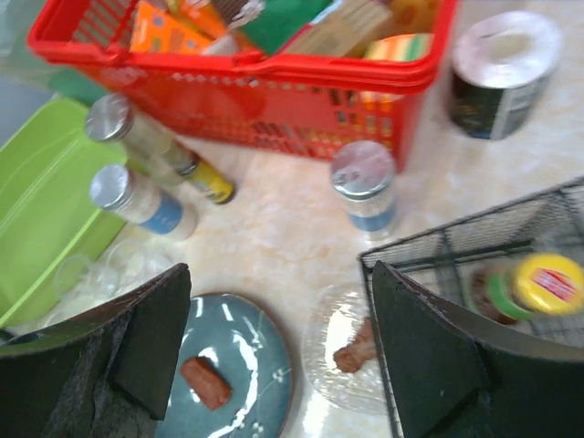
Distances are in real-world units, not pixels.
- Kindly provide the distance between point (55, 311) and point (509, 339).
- 666mm
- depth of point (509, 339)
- 74mm
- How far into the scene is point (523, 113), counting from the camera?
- 405mm
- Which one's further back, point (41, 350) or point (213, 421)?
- Point (213, 421)
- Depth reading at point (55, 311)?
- 571mm
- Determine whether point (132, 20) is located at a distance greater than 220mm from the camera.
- Yes
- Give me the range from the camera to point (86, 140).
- 668mm
